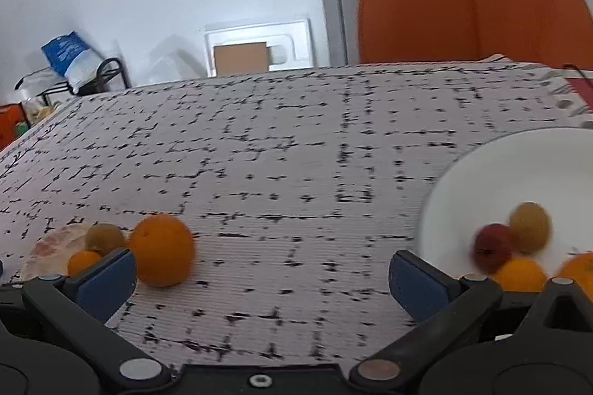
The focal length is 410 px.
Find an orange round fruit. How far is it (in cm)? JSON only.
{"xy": [160, 242], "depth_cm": 21.3}
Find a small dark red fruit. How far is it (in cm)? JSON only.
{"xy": [494, 242], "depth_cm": 17.3}
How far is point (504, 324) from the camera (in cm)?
7.5
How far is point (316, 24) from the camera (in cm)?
162.7
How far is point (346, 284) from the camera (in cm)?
20.3
